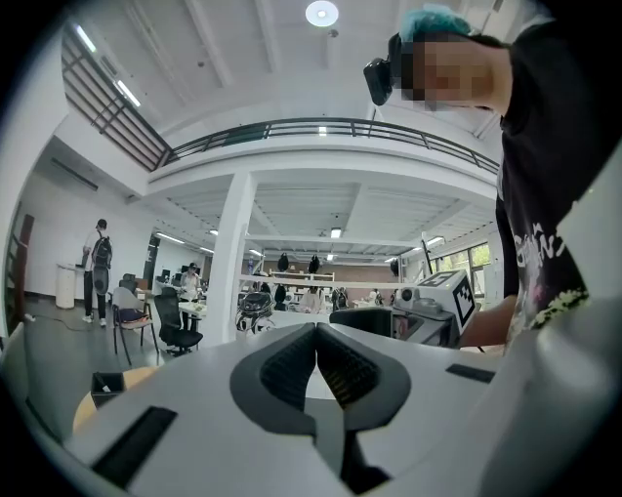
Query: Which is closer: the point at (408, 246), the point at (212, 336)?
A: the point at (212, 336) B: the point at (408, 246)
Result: A
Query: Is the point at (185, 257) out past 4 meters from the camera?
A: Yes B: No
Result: A
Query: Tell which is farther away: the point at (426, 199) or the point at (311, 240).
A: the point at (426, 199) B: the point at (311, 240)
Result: A
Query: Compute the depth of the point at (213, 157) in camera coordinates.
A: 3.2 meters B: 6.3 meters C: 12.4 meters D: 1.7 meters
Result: D
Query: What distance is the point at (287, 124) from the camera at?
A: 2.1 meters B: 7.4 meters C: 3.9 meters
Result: A
